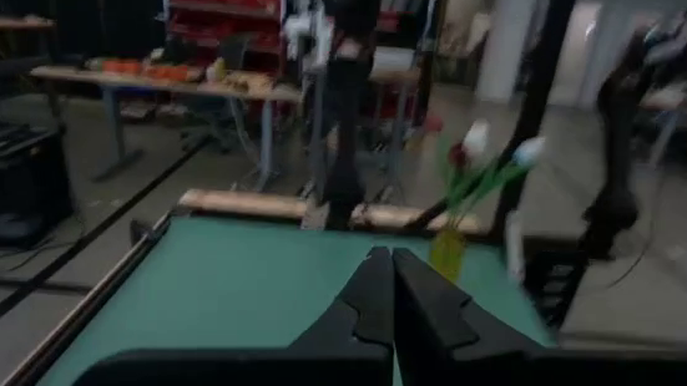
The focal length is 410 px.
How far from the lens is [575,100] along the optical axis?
204.01 inches

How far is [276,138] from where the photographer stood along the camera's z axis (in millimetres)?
3752

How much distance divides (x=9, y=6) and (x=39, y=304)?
3.15m

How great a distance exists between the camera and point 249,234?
889 millimetres

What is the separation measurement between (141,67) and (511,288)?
10.057 feet

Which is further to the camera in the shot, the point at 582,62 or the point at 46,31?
the point at 582,62

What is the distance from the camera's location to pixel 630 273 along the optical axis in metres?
2.54

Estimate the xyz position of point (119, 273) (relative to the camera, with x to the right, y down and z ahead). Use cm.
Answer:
(-39.3, 14.2, 71.7)

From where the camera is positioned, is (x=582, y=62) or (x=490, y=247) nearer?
(x=490, y=247)

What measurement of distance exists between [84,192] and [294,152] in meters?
1.79

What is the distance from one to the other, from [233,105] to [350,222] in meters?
2.89

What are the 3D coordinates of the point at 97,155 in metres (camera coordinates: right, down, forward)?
(-2.146, -0.331, 3.596)

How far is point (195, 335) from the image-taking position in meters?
0.61

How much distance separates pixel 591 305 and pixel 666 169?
11.352 ft

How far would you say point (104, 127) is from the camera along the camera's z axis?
4289 mm

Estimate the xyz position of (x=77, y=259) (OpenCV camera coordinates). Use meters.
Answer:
(-1.443, 0.364, 2.229)

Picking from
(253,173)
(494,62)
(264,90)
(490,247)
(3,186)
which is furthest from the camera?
(494,62)

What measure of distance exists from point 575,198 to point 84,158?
4357mm

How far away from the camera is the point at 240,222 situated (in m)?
0.94

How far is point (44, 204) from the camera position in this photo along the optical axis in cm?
235.8

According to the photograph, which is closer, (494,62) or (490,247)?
(490,247)

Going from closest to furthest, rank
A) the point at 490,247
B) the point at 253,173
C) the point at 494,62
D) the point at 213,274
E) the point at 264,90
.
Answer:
the point at 213,274 → the point at 490,247 → the point at 264,90 → the point at 253,173 → the point at 494,62

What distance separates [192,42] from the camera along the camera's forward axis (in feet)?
11.29
